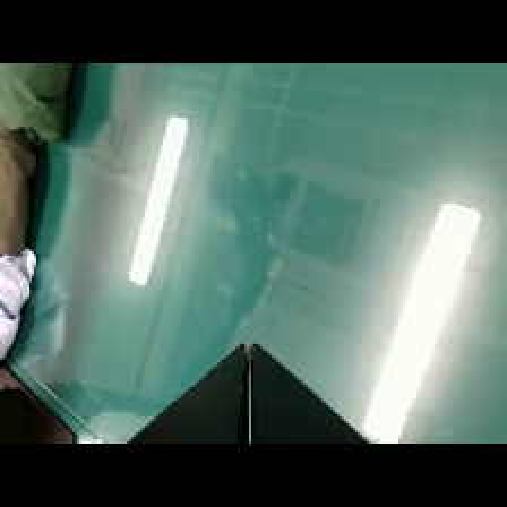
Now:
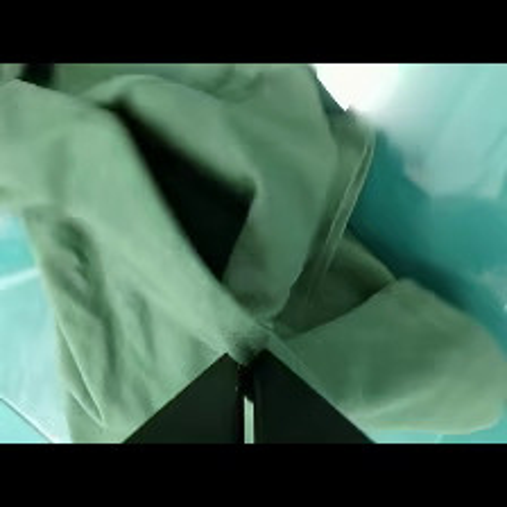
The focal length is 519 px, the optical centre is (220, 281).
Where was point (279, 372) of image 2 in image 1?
on the gripper
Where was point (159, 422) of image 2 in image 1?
on the gripper
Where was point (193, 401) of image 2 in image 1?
on the gripper
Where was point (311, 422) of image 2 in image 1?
on the gripper
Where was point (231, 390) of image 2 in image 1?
on the gripper
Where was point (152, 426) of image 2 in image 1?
on the gripper
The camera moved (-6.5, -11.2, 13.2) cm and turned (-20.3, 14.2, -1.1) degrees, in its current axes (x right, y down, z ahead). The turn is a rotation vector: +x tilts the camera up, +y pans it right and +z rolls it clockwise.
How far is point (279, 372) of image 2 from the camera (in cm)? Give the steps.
In image 1: it moves with the camera, so can't triangulate
Depth ≈ 14.0 cm
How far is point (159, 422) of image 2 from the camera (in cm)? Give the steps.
In image 1: it moves with the camera, so can't triangulate
Depth ≈ 11.2 cm
